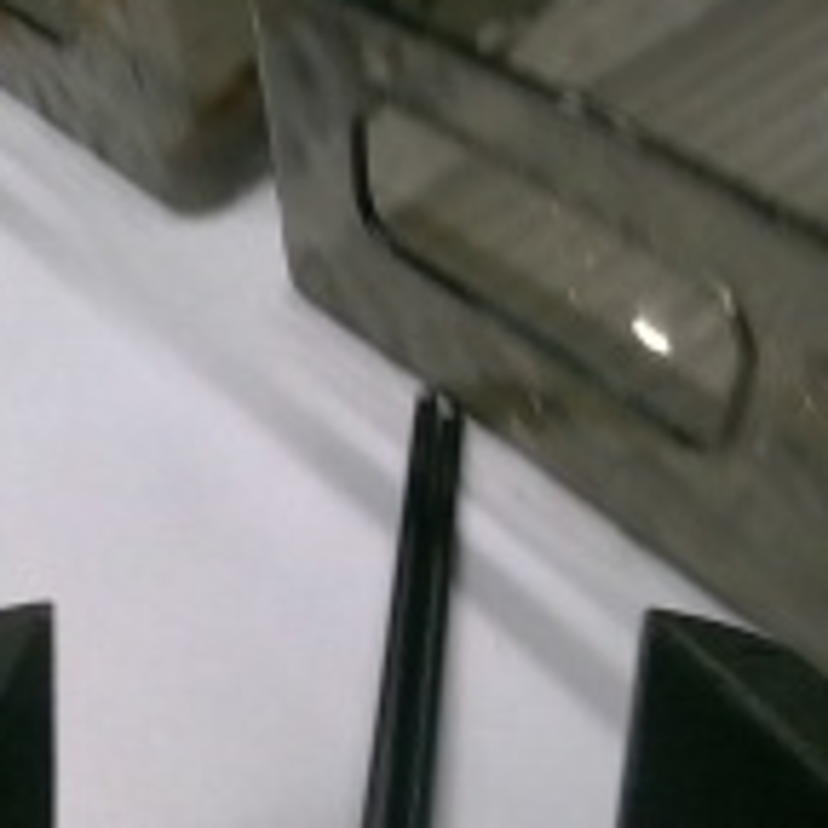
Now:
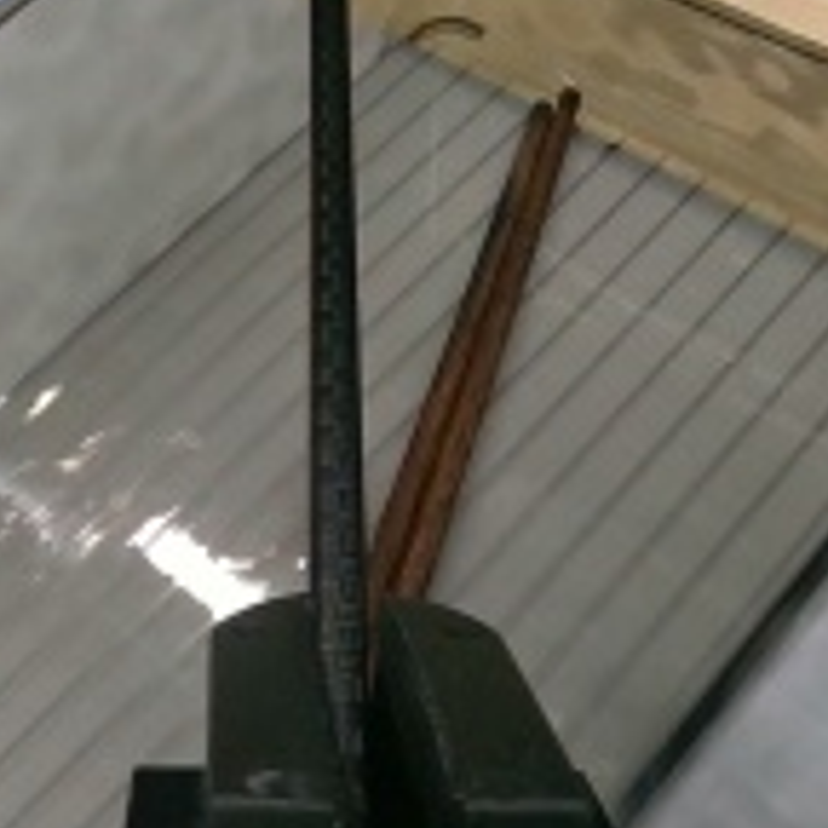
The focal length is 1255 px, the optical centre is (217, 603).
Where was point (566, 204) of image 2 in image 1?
out of view
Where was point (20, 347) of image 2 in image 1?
out of view
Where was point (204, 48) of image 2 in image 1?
out of view
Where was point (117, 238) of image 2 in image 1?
out of view
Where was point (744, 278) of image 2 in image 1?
out of view
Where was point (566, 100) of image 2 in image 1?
out of view
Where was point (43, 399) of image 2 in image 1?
out of view
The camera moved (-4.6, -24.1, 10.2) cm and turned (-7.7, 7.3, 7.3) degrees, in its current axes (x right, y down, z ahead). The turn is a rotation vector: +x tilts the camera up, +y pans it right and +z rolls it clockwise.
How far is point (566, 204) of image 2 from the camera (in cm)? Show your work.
In image 1: out of view, so can't triangulate
Depth ≈ 26.4 cm
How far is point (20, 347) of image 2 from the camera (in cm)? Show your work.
In image 1: out of view, so can't triangulate
Depth ≈ 25.3 cm
